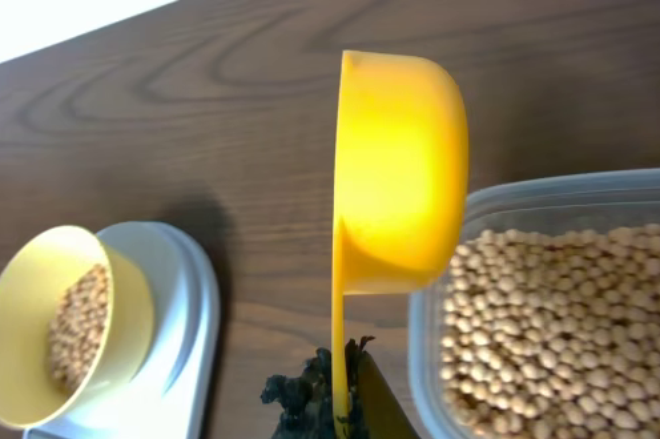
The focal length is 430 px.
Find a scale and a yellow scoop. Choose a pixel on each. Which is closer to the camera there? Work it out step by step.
Scale: pixel (125, 438), depth ≈ 28.0 cm
Yellow scoop: pixel (401, 161), depth ≈ 9.8 cm
Compare the depths: 9.8 < 28.0
Closer to the camera: yellow scoop
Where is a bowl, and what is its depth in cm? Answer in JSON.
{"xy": [25, 399], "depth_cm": 26.6}
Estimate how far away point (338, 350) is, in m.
0.079
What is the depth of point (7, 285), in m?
0.287
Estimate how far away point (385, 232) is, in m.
0.098
